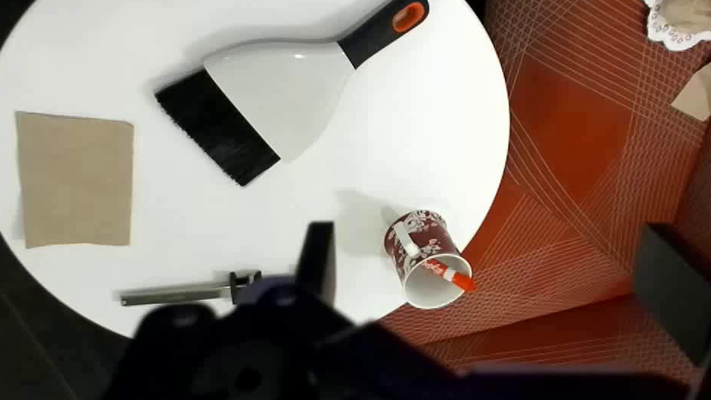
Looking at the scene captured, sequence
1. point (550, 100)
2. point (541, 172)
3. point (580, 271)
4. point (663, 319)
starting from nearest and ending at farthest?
point (663, 319)
point (550, 100)
point (541, 172)
point (580, 271)

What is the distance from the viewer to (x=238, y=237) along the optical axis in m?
0.708

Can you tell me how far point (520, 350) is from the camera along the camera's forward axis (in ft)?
4.470

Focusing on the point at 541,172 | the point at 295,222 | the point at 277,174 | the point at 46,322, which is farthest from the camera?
the point at 46,322

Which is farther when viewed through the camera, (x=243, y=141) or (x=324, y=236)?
(x=243, y=141)

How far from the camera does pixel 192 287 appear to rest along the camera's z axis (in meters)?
0.734

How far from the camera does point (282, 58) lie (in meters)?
0.560

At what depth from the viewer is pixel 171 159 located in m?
0.621

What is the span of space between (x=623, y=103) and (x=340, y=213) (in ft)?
2.351

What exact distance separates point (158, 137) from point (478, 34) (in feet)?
1.212

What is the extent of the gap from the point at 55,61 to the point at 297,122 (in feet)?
0.773

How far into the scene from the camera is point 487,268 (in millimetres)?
1298

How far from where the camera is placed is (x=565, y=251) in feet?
4.396

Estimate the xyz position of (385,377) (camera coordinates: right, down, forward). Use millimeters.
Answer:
(5, 27, 86)

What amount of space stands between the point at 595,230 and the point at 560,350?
30.7cm

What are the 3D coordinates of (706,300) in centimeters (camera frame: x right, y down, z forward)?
(7.9, 2.3, 12.4)

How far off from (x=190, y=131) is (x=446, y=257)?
36.2cm

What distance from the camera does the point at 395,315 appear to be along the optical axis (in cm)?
131.1

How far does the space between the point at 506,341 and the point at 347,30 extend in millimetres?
1040

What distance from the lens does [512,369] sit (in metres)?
1.327

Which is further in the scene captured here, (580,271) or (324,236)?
(580,271)

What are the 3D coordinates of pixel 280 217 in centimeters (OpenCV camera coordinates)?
(-9.4, 2.1, 70.6)
